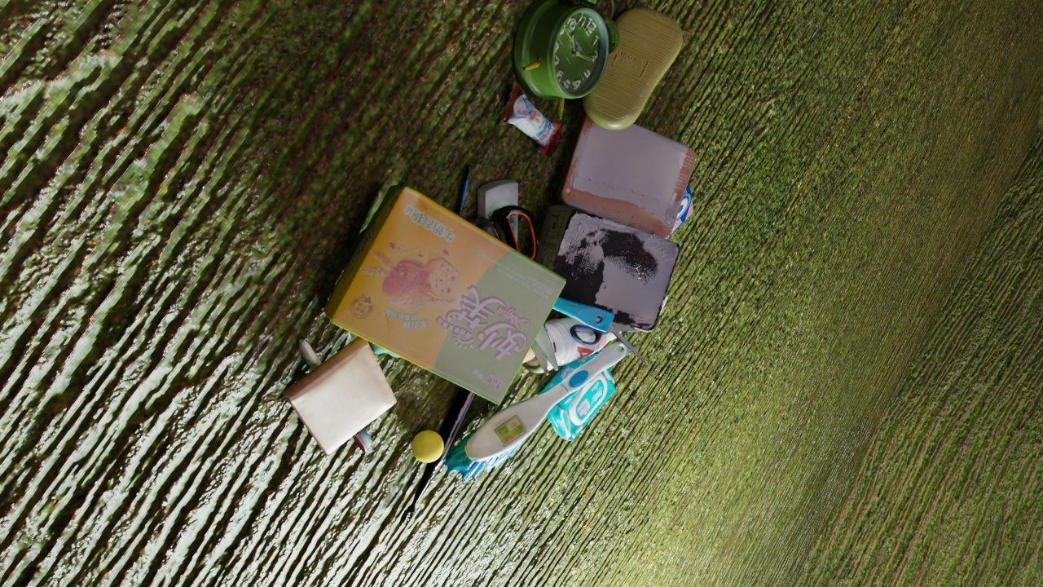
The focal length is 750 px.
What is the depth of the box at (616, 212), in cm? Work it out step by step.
Opposite edges: (667, 138), (614, 328)
Real size across the line of sight: about 26.2 cm
Size in the image = sqrt((667 - 614)^2 + (328 - 138)^2) = 197 px
Depth = focal length * real size / size in the image = 750 * 26.2 / 197 = 99.7 cm
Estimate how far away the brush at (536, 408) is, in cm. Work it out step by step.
Opposite edges: (456, 471), (620, 341)
Real size across the line of sight: about 29.3 cm
Size in the image = sqrt((620 - 456)^2 + (471 - 341)^2) = 209 px
Depth = focal length * real size / size in the image = 750 * 29.3 / 209 = 105.1 cm
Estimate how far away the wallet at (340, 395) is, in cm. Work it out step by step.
Opposite edges: (303, 424), (381, 368)
Real size across the line of sight: about 10.5 cm
Size in the image = sqrt((381 - 303)^2 + (424 - 368)^2) = 96 px
Depth = focal length * real size / size in the image = 750 * 10.5 / 96 = 82.0 cm
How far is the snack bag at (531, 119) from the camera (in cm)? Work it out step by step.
Opposite edges: (508, 102), (557, 140)
Real size across the line of sight: about 7.6 cm
Size in the image = sqrt((557 - 508)^2 + (140 - 102)^2) = 62 px
Depth = focal length * real size / size in the image = 750 * 7.6 / 62 = 91.9 cm
